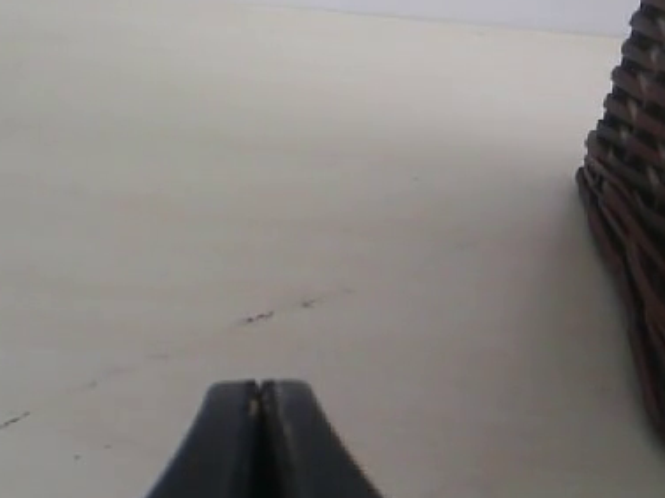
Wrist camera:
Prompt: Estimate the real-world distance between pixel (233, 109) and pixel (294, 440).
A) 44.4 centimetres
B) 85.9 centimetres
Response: A

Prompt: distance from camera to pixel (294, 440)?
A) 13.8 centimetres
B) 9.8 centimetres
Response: B

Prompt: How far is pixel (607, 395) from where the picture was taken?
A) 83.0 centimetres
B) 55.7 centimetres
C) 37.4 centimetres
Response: C

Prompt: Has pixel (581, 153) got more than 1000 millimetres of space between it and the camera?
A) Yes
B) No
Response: B

